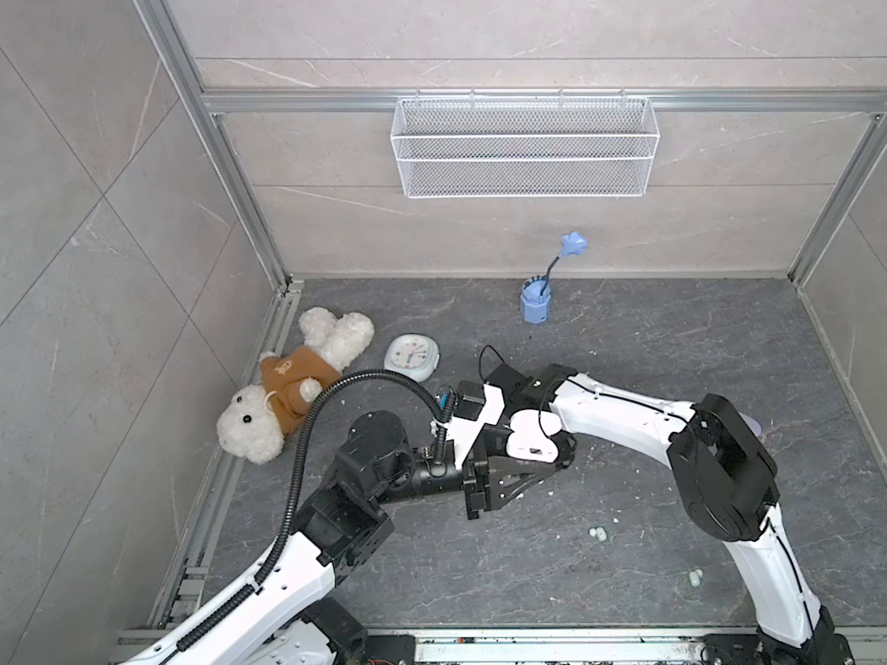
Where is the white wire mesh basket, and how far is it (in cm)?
(598, 154), 89.9 cm
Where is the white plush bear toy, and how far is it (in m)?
(335, 342), 0.979 m
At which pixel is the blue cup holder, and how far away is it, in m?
(536, 299), 1.094 m
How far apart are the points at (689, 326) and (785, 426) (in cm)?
26.8
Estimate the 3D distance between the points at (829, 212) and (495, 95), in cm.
72.6
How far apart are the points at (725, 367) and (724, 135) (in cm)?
44.6
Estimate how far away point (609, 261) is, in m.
1.25
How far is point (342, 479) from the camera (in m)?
0.57
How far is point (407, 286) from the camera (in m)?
1.22
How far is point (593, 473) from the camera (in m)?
0.94
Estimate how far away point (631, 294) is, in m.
1.20
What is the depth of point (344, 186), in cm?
108.8
